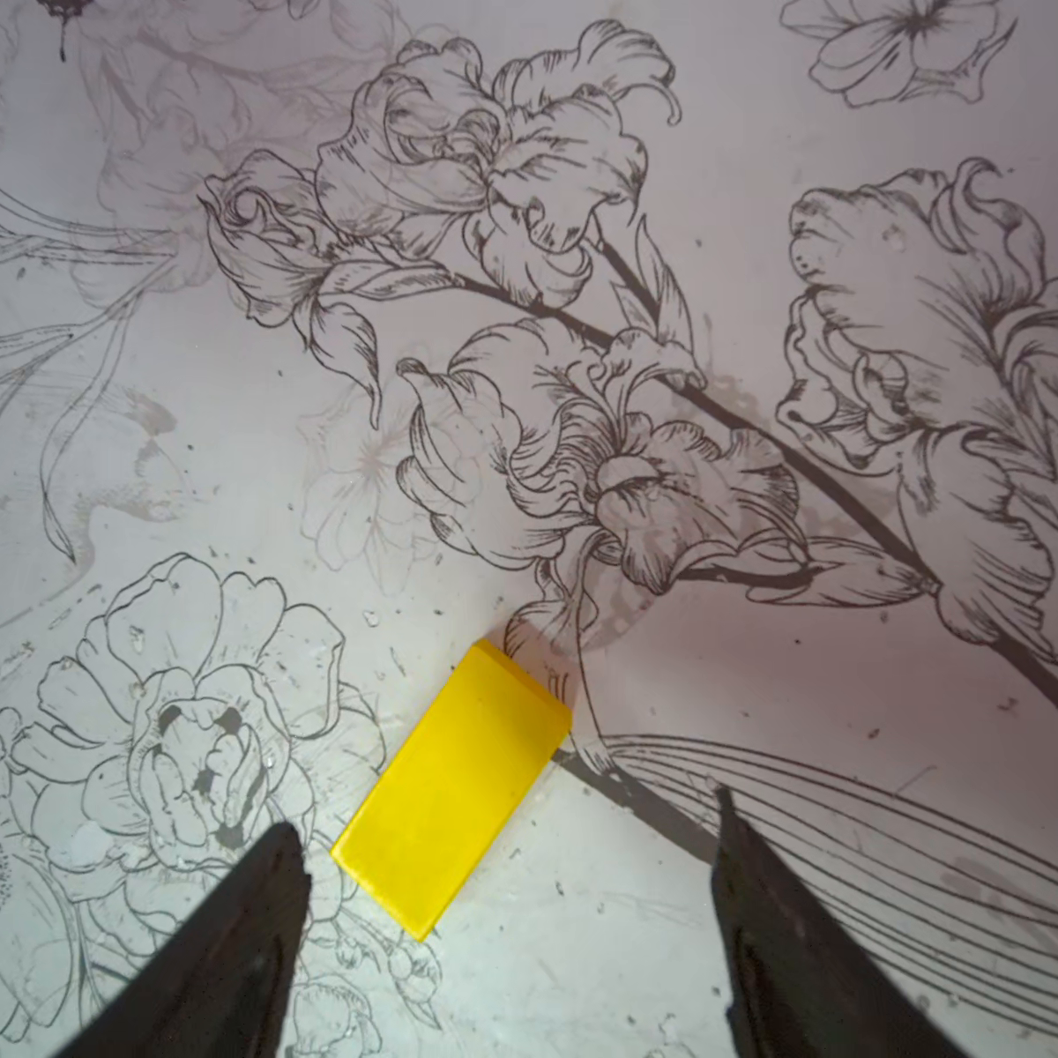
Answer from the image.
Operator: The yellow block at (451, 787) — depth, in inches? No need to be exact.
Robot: 6 in
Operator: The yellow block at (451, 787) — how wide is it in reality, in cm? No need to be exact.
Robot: 3 cm
